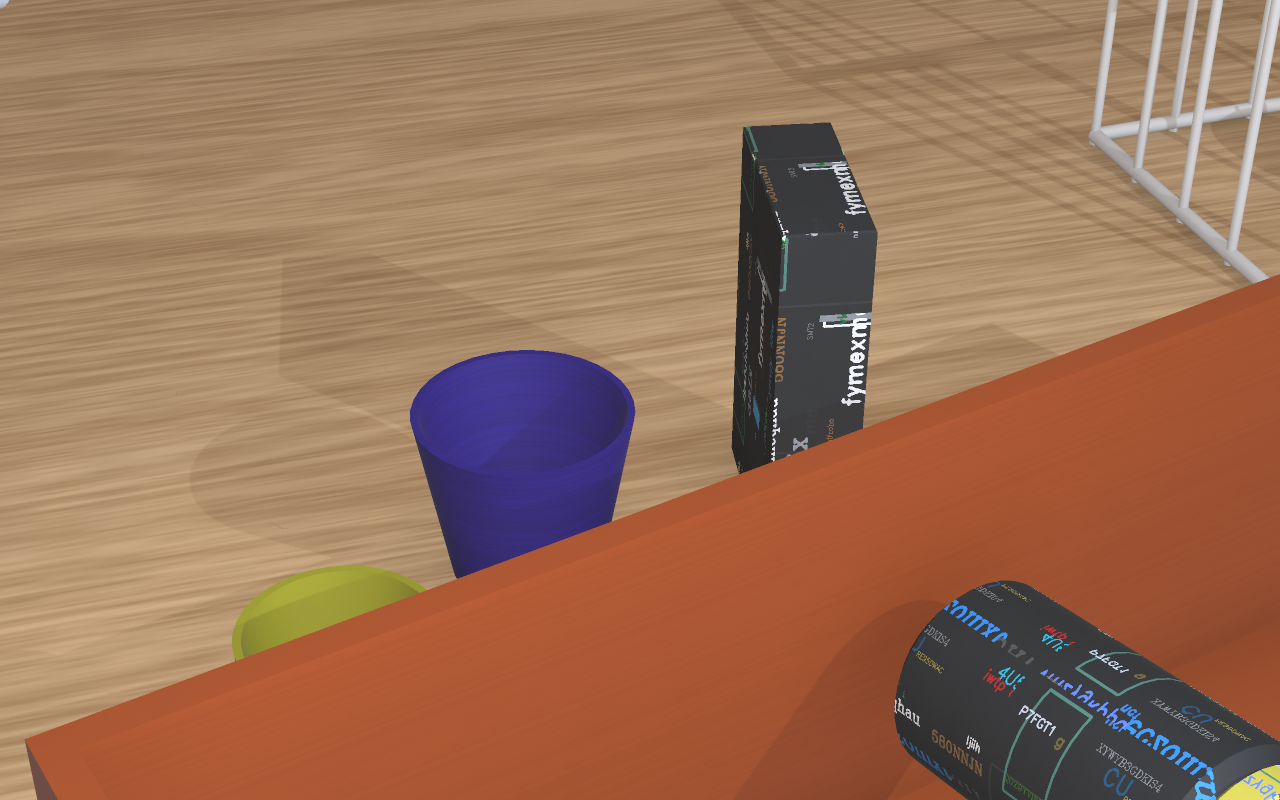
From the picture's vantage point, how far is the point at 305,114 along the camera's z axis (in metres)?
1.25

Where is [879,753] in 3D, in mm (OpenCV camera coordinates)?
(86, 127, 770)

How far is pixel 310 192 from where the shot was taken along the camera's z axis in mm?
1177

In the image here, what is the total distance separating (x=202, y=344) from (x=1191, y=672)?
494mm

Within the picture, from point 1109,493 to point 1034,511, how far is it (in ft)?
0.12

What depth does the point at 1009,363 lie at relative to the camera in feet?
3.41

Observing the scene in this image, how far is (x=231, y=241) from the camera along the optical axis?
1.13 metres

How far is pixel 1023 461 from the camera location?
73.2cm

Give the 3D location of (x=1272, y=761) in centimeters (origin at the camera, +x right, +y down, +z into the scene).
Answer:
(18.4, 10.5, 62.7)

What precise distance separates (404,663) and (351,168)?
24.46 inches

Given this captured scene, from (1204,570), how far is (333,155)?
0.58 metres

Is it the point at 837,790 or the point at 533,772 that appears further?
the point at 837,790

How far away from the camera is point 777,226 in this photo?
82.0 centimetres

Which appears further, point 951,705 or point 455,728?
point 951,705

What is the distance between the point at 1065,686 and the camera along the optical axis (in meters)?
0.66

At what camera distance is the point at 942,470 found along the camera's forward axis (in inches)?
27.97
